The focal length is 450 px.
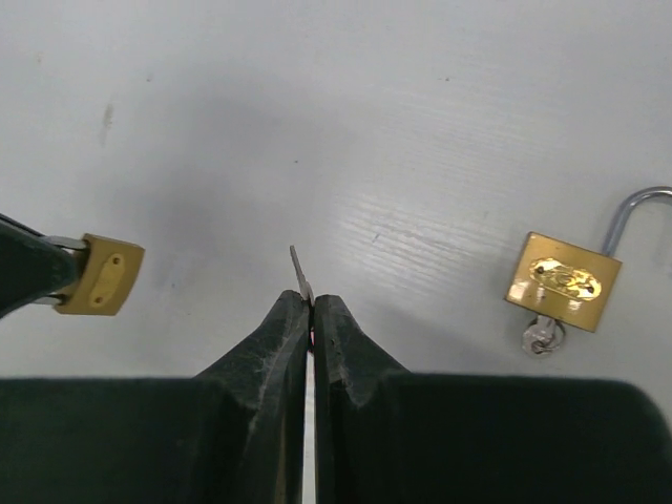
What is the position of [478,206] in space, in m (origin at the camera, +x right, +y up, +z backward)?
(0.065, 0.021, -0.209)

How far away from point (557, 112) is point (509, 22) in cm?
4.9

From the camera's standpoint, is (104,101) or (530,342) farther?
(104,101)

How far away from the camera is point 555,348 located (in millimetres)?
195

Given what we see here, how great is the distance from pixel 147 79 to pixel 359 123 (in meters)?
0.13

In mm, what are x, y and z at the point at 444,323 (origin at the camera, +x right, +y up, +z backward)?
(49, -33, -209)

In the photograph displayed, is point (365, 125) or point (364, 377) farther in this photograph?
point (365, 125)

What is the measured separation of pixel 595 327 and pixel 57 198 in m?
0.30

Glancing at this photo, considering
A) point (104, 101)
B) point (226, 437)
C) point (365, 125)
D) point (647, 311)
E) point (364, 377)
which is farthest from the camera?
point (104, 101)

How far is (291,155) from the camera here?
0.769 ft

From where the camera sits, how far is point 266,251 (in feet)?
0.77

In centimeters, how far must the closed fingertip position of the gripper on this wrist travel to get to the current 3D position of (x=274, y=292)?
8.6

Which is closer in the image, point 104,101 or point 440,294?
point 440,294

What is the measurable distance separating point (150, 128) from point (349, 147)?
0.12 metres

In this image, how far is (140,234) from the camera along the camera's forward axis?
0.26 m

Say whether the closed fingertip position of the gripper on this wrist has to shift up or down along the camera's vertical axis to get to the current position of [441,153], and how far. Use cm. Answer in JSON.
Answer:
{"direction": "up", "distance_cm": 6.4}

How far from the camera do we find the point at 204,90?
25.1 cm

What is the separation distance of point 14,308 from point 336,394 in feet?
0.49

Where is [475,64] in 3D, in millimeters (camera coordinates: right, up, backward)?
(65, 88, -213)

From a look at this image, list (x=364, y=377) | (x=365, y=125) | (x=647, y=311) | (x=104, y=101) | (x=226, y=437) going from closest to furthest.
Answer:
(x=226, y=437) < (x=364, y=377) < (x=647, y=311) < (x=365, y=125) < (x=104, y=101)

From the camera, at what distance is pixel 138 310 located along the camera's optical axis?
25.2 centimetres

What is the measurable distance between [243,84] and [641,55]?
188 mm

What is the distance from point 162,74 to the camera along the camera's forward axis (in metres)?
0.26

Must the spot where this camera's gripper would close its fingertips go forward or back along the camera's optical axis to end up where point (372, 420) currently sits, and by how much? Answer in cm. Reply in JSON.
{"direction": "back", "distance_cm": 10.7}

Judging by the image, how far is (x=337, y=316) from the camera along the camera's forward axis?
0.12 metres

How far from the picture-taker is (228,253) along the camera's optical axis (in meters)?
0.24

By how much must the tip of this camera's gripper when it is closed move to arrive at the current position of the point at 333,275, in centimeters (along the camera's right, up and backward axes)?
(0.7, 0.6, -7.5)
